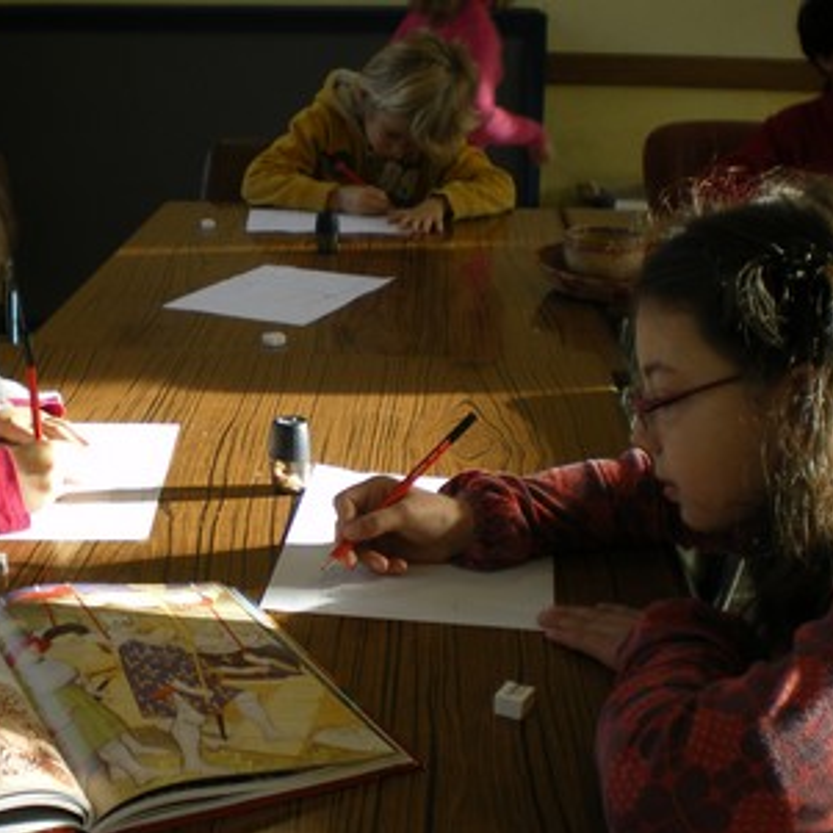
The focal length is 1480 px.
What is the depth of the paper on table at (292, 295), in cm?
219.7
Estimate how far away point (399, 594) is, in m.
1.217
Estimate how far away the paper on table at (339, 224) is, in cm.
266.6
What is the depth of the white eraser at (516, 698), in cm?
101.8
